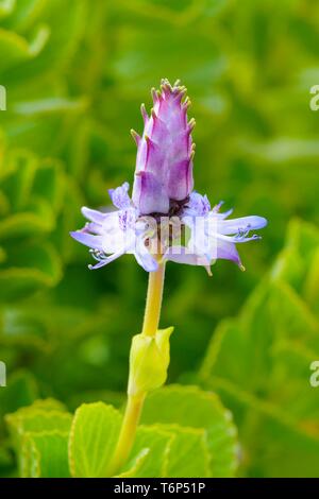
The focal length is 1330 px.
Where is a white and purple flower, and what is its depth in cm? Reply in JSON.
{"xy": [165, 201], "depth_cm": 24.3}
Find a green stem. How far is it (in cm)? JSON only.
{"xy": [140, 397], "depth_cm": 26.1}
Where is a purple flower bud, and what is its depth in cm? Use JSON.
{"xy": [164, 152], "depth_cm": 24.2}
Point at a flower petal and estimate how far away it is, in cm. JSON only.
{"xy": [240, 224], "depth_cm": 24.9}
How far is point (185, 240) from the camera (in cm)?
24.8
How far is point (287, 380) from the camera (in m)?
0.35
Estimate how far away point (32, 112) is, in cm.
36.2
